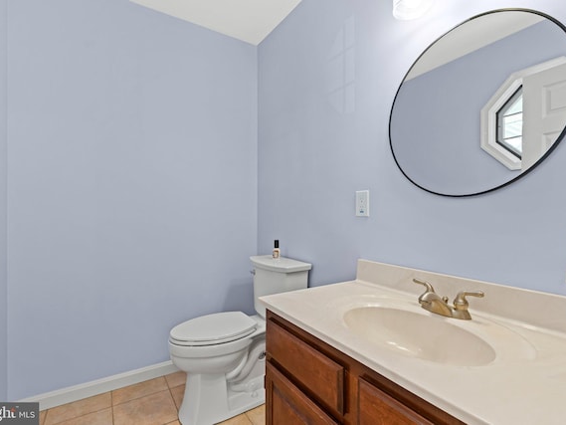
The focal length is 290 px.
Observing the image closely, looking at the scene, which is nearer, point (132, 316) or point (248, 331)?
point (248, 331)

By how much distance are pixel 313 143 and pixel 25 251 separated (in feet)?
5.57

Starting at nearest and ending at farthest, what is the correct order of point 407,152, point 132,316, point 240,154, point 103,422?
point 407,152
point 103,422
point 132,316
point 240,154

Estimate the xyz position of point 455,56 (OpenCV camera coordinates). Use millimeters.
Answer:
(613, -556, 1001)

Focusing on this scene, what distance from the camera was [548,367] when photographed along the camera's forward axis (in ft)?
1.90

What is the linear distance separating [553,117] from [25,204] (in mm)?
2306

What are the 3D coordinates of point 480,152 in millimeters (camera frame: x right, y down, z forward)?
(662, -200, 939)

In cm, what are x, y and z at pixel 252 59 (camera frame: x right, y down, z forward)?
(-24, -123, 229)

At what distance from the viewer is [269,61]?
2.14 meters

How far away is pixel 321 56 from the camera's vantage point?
1.62 meters

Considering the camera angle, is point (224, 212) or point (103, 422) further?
point (224, 212)

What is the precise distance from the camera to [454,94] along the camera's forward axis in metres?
1.02

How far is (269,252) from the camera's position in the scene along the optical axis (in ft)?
7.03

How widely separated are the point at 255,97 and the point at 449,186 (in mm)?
1733

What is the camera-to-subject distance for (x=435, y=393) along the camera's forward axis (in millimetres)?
503

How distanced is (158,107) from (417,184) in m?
1.70

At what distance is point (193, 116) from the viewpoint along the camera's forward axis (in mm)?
2052

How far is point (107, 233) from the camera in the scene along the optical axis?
1.79 metres

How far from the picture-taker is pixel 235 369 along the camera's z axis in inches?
63.5

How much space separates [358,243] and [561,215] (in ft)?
2.43

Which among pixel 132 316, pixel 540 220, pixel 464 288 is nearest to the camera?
pixel 540 220

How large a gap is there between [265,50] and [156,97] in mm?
896
